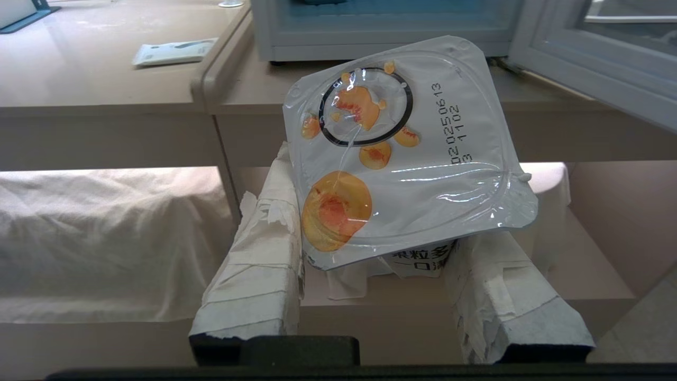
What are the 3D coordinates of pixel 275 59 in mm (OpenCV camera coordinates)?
(-90, -181, 471)

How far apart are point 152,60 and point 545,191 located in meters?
0.718

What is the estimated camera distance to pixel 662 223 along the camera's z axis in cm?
72.6

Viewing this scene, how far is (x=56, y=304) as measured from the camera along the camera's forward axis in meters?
0.743

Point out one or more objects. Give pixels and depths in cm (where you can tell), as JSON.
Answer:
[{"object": "door", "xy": [598, 69], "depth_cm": 36.5}, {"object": "cup", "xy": [402, 154]}]

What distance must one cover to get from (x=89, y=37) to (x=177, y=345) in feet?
2.255

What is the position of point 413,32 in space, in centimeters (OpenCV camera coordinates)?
(9.7, -21.2, 45.7)

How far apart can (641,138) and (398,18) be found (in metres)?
0.382

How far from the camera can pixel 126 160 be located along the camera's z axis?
472mm

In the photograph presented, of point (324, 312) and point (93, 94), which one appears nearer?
point (93, 94)

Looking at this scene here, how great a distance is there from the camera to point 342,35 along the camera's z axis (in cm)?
45.6

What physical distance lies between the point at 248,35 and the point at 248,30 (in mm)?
13

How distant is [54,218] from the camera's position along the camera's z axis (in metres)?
0.715

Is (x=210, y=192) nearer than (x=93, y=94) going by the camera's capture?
No

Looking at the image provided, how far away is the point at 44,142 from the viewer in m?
0.445

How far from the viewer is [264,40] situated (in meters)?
0.451

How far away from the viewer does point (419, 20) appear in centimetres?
48.3

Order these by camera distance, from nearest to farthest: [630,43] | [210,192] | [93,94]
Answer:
[630,43]
[93,94]
[210,192]
